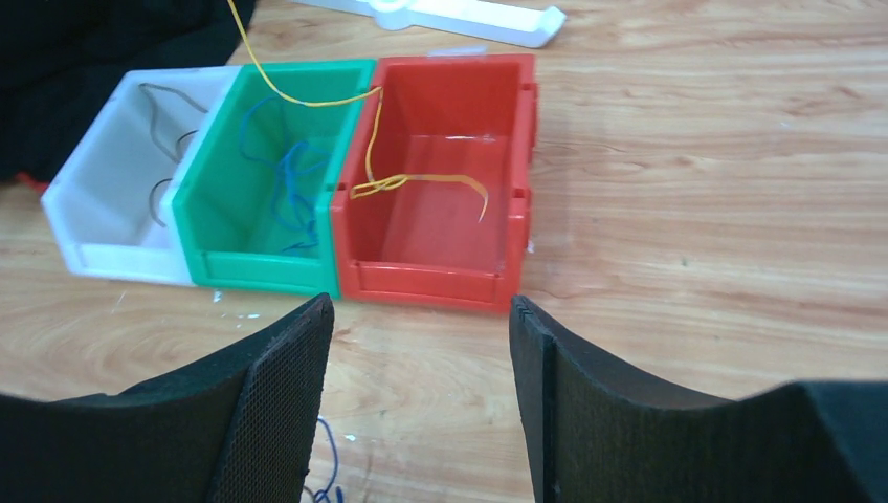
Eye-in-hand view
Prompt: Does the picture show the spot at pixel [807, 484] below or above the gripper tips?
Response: Below.

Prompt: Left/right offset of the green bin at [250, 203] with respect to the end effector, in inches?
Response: 6.1 inches left.

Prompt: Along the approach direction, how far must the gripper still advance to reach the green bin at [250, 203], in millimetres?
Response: 193 millimetres.

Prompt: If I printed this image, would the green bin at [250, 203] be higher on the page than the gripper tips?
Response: Yes.

